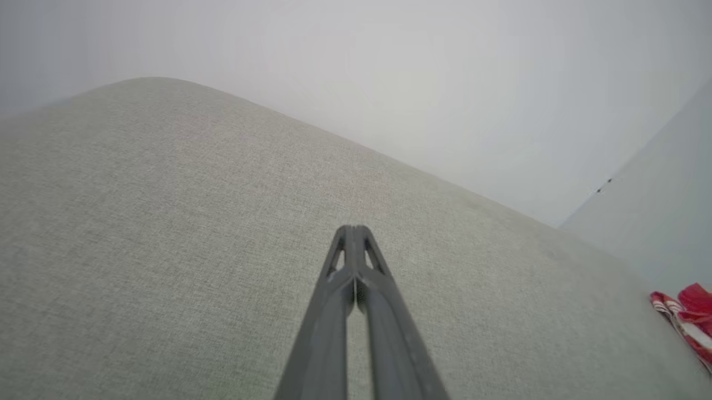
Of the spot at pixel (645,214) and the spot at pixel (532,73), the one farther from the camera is the spot at pixel (645,214).
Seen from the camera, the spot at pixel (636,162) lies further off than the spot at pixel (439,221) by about 33.9 centimetres.
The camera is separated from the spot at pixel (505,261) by 33.8 centimetres.
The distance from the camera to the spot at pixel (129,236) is 19.5 centimetres.
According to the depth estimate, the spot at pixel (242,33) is 56.4 centimetres from the camera.
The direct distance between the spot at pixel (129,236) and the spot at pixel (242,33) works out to 51.5 centimetres.
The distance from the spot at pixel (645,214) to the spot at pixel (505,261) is 79.3 centimetres.
